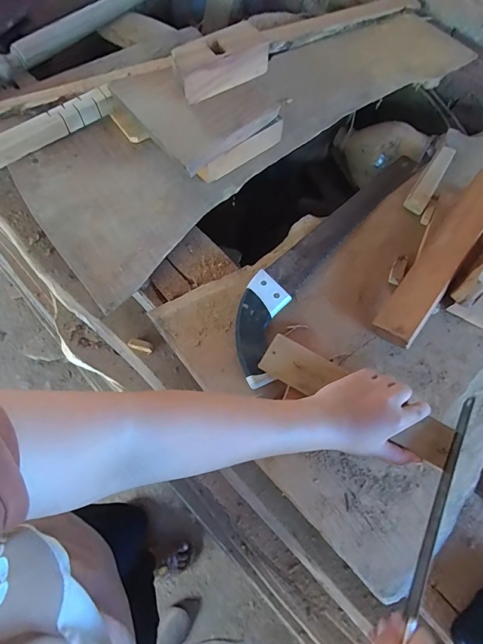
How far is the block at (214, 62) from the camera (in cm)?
57.8
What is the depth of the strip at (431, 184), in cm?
61.9
